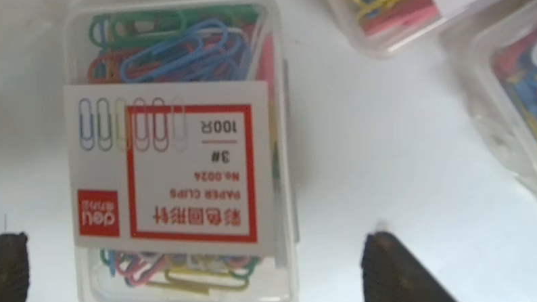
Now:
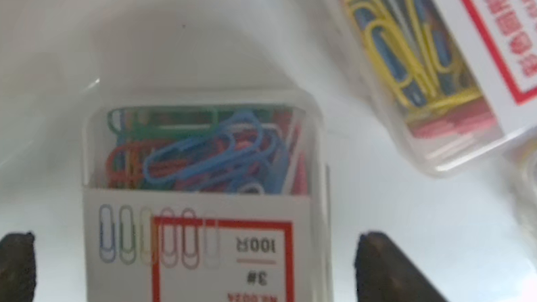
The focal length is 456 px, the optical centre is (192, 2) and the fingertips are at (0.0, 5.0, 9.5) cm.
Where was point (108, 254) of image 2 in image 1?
[87, 143]
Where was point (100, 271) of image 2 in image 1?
[81, 159]
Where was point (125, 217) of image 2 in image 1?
[102, 108]
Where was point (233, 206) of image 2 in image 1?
[198, 92]
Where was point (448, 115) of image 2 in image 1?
[395, 9]
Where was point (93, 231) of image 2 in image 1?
[74, 123]
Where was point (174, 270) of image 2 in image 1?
[146, 154]
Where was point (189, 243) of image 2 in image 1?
[159, 129]
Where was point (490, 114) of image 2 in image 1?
[429, 0]
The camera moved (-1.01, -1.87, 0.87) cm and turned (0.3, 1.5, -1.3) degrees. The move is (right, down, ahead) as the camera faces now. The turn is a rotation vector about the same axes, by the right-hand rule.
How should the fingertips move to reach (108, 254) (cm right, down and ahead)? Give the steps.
In image 1: (87, 143)
Lens distortion: small
With the camera's turn undone = (87, 143) rotated by (-0.3, -1.5, 1.3) degrees = (71, 144)
Disparity in y = 144 - 254 = -110 px
Pixels from centre = 144 - 2 = 142 px
Depth = (focal length * move down - pixels from centre * move ahead) / disparity = (456 * (-1.87) - 142 * 0.87) / (-110) = (-852.72 - 123.54) / (-110) = -976.26 / (-110) = 8.9 cm
Right of the camera ≈ -1.6 cm
Down from the camera ≈ 4.6 cm
Offset = (right, down, depth) - fingertips = (-1.6, 4.6, 8.9) - (0.0, 5.0, 9.5) = (-1.6, -0.4, -0.6) cm
Between the fingers? yes
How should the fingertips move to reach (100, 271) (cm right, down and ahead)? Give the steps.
In image 1: (81, 159)
Lens distortion: small
With the camera's turn undone = (81, 159) rotated by (-0.3, -1.5, 1.3) degrees = (64, 160)
Disparity in y = 160 - 271 = -111 px
Pixels from centre = 160 - 2 = 158 px
Depth = (focal length * move down - pixels from centre * move ahead) / disparity = (456 * (-1.87) - 158 * 0.87) / (-111) = (-852.72 - 137.46) / (-111) = -990.18 / (-111) = 8.9 cm
Right of the camera ≈ -1.8 cm
Down from the camera ≈ 4.9 cm
Offset = (right, down, depth) - fingertips = (-1.8, 4.9, 8.9) - (0.0, 5.0, 9.5) = (-1.8, -0.1, -0.6) cm
Between the fingers? yes
